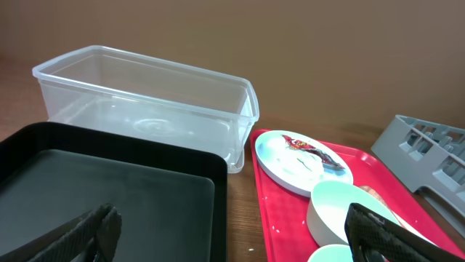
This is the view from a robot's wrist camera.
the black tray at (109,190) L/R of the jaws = left
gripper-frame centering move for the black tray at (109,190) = left by 15.4 centimetres / down by 12.3 centimetres
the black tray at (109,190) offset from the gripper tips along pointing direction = 16.0 centimetres
